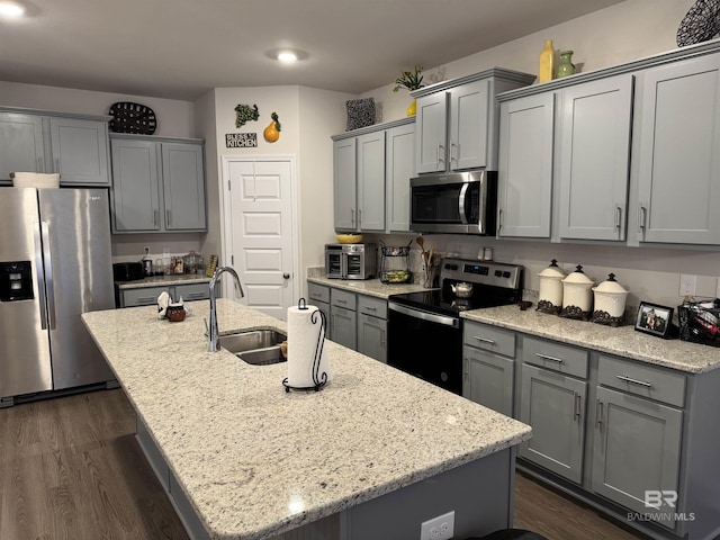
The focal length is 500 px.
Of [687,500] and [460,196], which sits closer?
[687,500]

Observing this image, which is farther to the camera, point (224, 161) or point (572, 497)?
point (224, 161)

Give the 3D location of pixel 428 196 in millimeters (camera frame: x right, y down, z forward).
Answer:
(506, -547, 3732)

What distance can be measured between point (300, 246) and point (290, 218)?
0.29 metres

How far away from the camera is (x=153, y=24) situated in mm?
3236

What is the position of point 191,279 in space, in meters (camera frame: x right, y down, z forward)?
(-1.65, 0.09, 4.92)

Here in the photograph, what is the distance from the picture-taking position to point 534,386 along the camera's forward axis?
2766 millimetres

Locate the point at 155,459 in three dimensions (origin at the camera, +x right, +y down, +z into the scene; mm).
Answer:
(-1126, 1045, 2770)

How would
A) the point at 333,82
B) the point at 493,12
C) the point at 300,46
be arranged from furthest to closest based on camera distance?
the point at 333,82, the point at 300,46, the point at 493,12

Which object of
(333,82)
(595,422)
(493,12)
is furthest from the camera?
(333,82)

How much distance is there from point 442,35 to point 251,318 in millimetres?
2304

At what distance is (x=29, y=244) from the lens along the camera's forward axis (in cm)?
395

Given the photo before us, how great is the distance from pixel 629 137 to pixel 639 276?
31.5 inches

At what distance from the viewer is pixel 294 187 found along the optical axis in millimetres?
4859

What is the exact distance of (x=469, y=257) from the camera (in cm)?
398

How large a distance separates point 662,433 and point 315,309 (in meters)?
1.66

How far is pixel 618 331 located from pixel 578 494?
88cm

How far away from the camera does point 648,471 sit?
2.27 metres

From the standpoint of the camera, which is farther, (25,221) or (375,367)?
(25,221)

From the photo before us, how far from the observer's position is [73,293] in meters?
4.20

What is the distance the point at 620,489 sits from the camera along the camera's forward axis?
2.40m

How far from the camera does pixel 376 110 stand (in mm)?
4840

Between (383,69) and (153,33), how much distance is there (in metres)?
1.80
